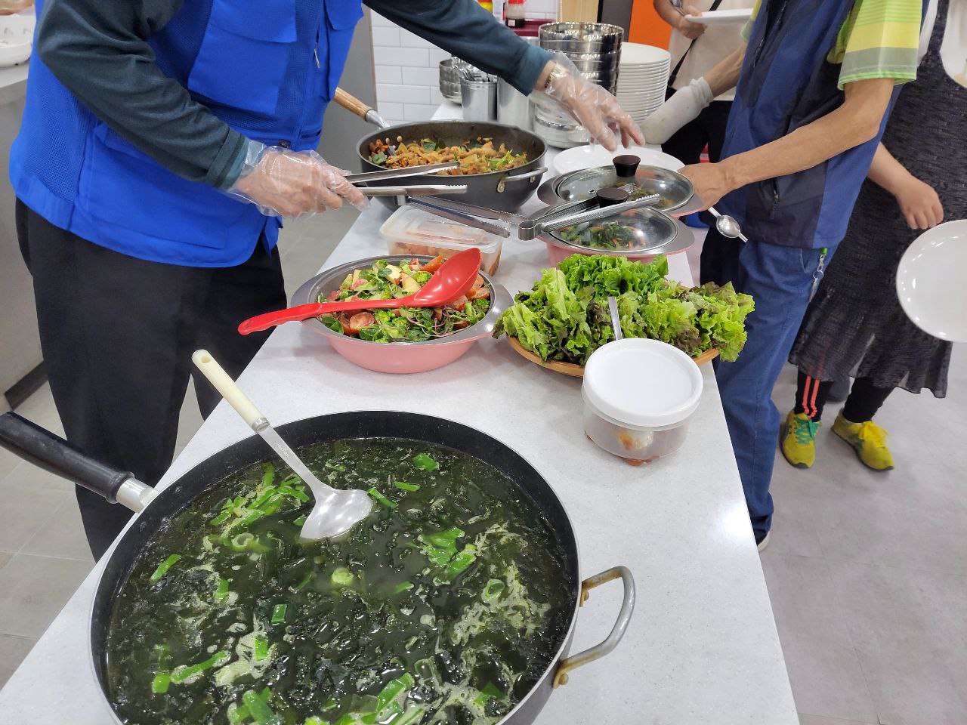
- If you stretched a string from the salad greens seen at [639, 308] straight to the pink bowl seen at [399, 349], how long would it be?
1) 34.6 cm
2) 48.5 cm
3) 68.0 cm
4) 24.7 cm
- 1
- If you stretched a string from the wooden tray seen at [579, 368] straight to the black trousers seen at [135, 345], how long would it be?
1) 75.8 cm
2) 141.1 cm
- 1
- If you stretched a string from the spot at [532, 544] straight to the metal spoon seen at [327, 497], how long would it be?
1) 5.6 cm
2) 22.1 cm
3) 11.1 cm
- 2
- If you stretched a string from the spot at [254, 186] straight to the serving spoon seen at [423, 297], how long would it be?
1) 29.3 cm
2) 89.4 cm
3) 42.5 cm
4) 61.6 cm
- 1
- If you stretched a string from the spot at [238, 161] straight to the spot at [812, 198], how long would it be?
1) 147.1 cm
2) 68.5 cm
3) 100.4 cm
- 3
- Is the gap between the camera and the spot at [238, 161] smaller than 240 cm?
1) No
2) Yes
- 2
